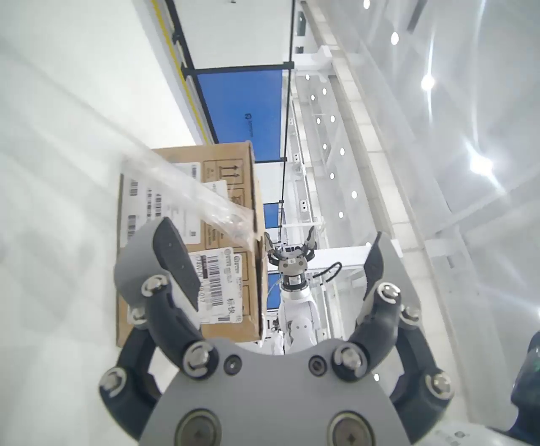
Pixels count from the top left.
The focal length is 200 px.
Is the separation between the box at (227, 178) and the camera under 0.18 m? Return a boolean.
false

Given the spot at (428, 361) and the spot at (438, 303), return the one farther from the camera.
the spot at (438, 303)

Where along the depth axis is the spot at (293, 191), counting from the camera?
roughly 6.79 m

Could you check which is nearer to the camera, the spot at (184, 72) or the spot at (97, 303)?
the spot at (97, 303)

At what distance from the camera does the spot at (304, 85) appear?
roughly 7.50 m

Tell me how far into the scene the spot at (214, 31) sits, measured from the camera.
roughly 1.77 m

